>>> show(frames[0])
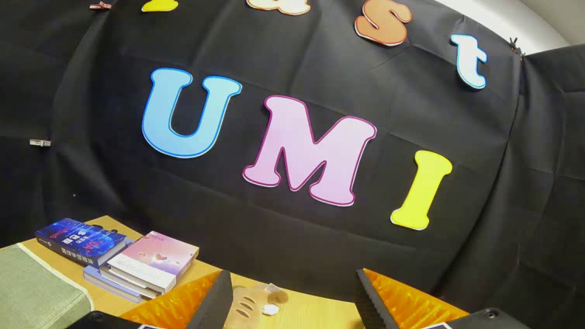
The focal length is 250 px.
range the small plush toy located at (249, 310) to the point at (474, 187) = 89.3 centimeters
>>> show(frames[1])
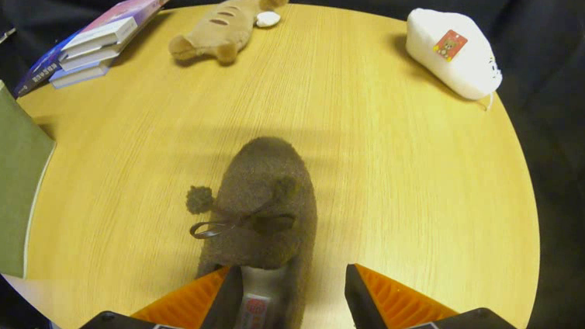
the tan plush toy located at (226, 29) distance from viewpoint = 32.8 centimeters
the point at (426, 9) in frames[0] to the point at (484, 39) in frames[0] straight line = 32.4 centimeters
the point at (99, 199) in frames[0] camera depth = 79.3 centimeters
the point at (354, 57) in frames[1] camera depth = 36.8 centimeters
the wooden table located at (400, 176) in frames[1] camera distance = 25.8 centimeters
